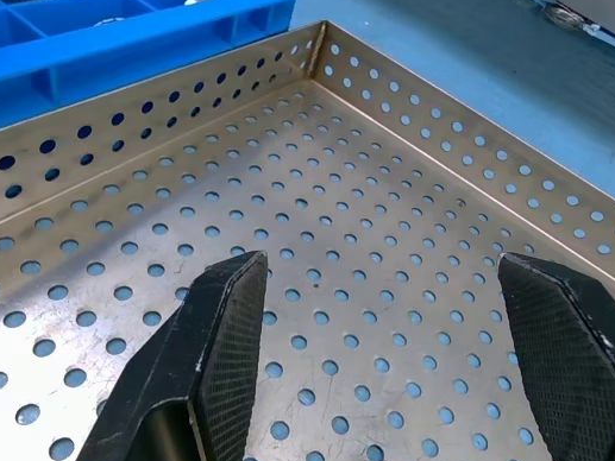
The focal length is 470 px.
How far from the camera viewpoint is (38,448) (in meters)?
0.135

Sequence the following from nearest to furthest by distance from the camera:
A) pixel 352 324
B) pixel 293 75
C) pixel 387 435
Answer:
pixel 387 435, pixel 352 324, pixel 293 75

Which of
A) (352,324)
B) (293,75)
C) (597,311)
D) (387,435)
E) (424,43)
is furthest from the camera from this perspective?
(424,43)

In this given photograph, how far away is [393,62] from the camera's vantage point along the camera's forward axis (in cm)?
26.0

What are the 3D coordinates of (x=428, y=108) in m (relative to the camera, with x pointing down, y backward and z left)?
(-0.069, -0.261, -0.069)

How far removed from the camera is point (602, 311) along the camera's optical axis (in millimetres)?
70

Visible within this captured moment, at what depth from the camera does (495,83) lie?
34.7 centimetres

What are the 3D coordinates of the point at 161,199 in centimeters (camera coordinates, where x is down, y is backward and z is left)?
(-1.4, -20.5, 6.3)

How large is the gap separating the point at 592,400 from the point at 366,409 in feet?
0.362

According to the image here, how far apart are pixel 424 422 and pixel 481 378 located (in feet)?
0.110

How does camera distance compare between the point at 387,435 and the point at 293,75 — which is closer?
the point at 387,435

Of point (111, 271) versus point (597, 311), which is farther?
point (111, 271)

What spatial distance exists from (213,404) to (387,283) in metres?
0.147

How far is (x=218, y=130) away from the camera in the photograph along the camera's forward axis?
0.799 ft

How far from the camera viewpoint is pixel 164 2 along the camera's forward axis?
251 mm

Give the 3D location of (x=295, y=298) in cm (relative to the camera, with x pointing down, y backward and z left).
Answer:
(2.8, -19.0, 0.5)

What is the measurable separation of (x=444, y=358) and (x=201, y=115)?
0.162 metres

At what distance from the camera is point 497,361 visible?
0.191m

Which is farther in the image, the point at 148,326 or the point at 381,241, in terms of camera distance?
the point at 381,241

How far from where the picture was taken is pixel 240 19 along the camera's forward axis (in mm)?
230

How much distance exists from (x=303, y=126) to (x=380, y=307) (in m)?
0.119

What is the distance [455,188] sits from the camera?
0.262 meters

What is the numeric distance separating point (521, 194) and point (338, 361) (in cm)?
15.1
